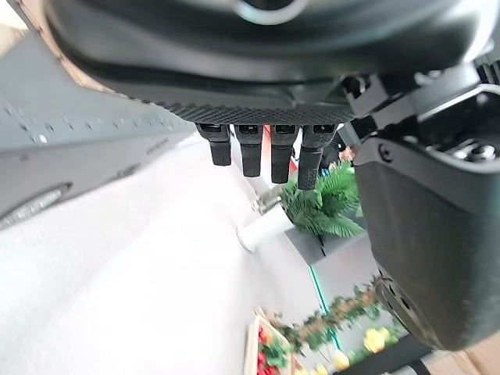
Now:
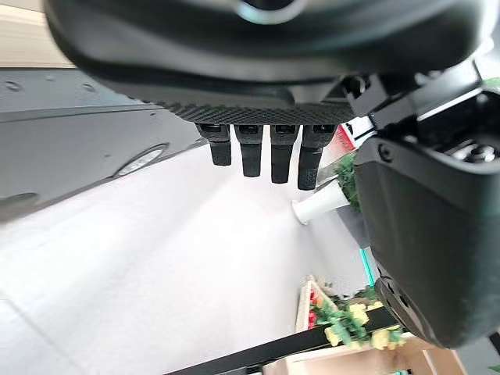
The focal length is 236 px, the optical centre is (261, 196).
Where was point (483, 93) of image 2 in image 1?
on the gripper
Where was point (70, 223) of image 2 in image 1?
out of view
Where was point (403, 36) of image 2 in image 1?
on the gripper
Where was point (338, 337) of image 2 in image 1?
out of view
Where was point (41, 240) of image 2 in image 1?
out of view
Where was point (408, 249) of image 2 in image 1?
on the gripper
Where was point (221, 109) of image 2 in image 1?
on the gripper
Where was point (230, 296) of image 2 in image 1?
[162, 355]
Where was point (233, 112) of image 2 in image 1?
on the gripper
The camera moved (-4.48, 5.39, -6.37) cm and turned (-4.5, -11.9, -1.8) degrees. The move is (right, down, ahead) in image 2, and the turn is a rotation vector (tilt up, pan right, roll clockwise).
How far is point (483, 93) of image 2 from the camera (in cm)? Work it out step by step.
In image 1: it moves with the camera, so can't triangulate
Depth by eye: about 4.7 cm
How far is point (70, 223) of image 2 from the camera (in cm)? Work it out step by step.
In image 1: out of view, so can't triangulate
Depth by eye: about 58.6 cm
